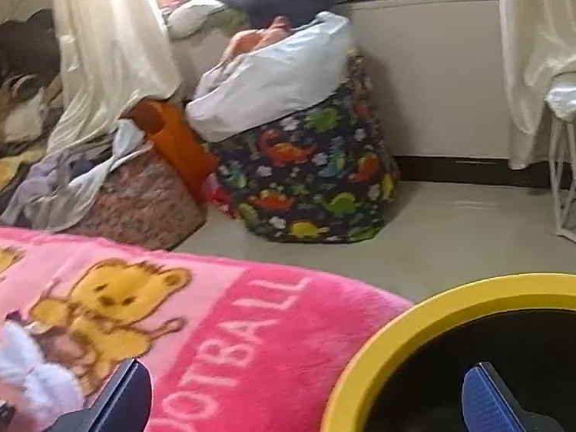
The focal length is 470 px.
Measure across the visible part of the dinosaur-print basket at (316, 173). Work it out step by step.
True size ≈ 49.7 cm
Edge pixels: (243, 220), (381, 132)
Size in the image = √((381 − 243)² + (220 − 132)²) = 164 px
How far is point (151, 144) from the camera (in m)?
1.58
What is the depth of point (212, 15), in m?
1.61
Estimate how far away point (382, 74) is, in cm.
144.5
